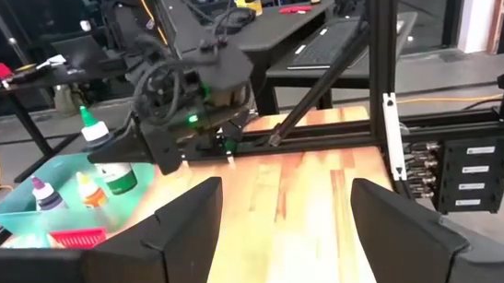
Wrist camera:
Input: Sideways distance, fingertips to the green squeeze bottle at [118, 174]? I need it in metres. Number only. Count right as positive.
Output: -0.227
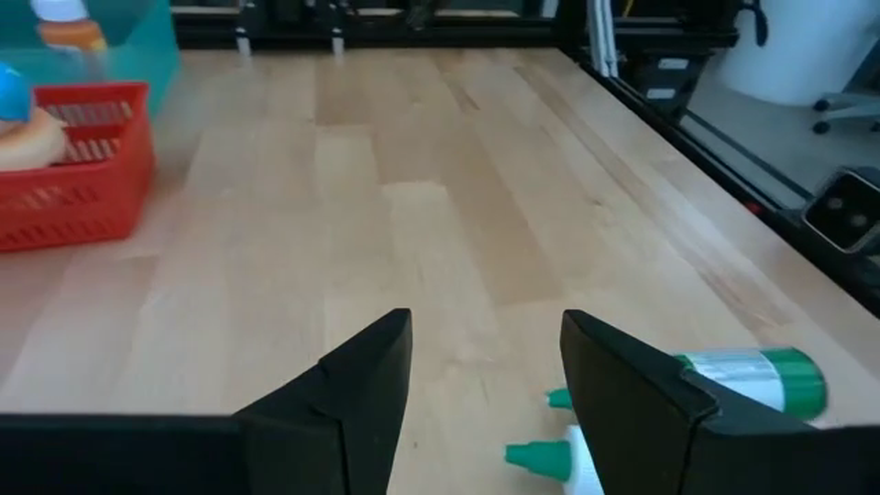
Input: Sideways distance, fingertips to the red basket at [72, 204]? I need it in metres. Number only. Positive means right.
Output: -0.217
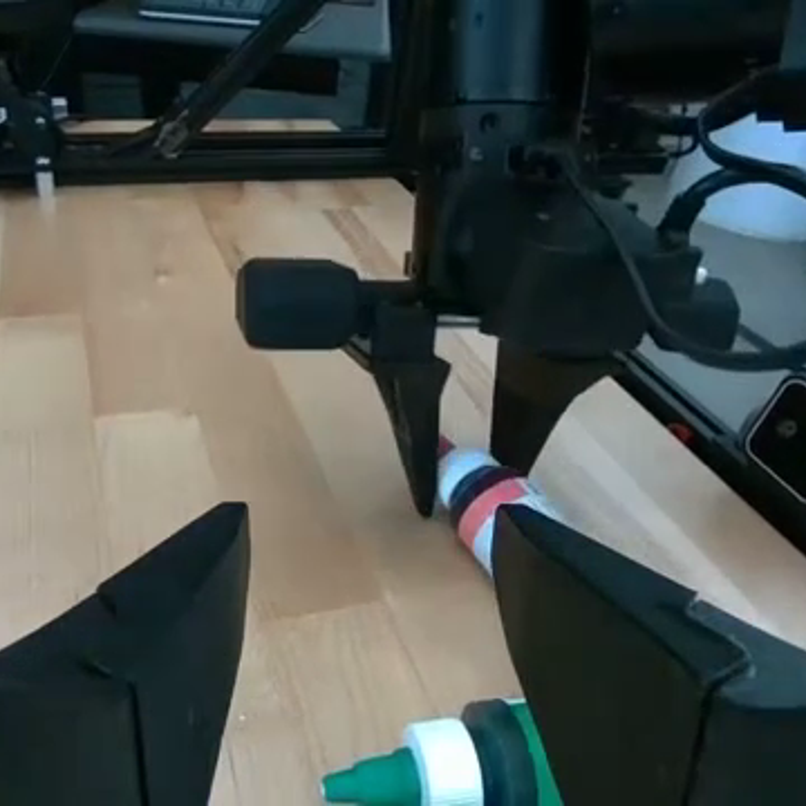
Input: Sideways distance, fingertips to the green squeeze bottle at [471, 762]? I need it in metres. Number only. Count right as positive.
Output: 0.034
